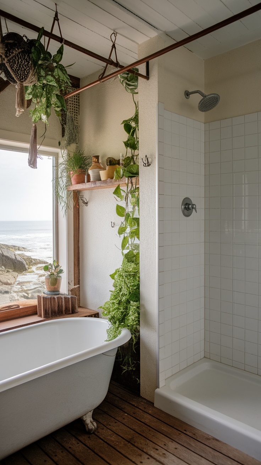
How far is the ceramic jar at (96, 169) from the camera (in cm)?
294.9
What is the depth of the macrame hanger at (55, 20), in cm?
204.2
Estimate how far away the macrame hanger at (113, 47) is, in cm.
226.4
